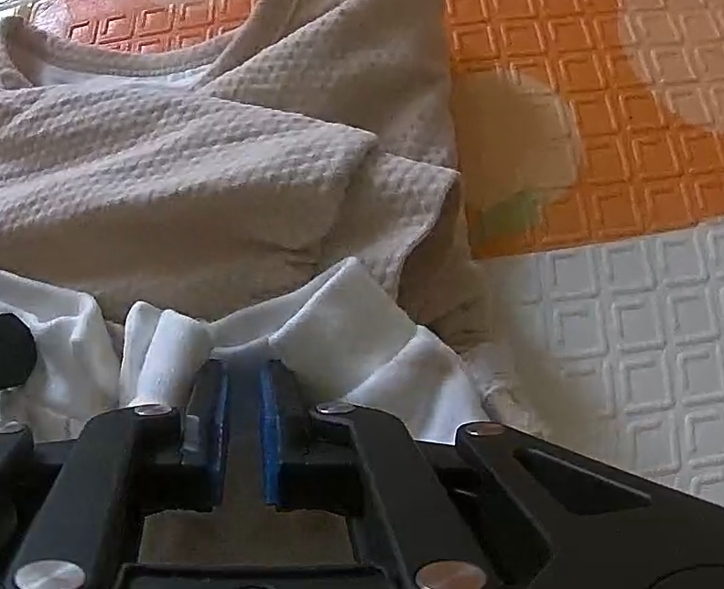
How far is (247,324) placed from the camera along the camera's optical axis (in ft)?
0.48

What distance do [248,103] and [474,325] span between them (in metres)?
0.09

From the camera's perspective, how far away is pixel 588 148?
200 mm

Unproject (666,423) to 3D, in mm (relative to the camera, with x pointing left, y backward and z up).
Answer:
(-82, -168, -35)

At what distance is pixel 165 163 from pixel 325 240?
0.04 meters

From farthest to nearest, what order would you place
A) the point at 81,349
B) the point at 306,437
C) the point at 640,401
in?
the point at 640,401, the point at 81,349, the point at 306,437

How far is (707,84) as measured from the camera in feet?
0.66

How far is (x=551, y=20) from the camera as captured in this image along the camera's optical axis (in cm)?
22.1

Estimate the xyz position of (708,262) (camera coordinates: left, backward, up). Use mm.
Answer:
(-101, -181, 7)

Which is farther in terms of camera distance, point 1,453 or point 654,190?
point 654,190

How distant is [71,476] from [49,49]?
0.690 feet

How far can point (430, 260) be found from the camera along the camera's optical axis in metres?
0.17

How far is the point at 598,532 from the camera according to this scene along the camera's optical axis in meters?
0.07

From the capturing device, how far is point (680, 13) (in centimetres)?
21.5

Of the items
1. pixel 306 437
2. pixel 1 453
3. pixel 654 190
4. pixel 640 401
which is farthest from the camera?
pixel 654 190

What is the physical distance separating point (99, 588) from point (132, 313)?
0.10m

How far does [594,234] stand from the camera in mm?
190

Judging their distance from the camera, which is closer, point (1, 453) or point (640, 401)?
point (1, 453)

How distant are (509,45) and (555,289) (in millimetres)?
88

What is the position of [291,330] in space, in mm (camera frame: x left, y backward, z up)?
(14, -139, -7)

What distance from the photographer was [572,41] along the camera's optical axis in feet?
0.71

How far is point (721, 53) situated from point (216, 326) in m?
0.19
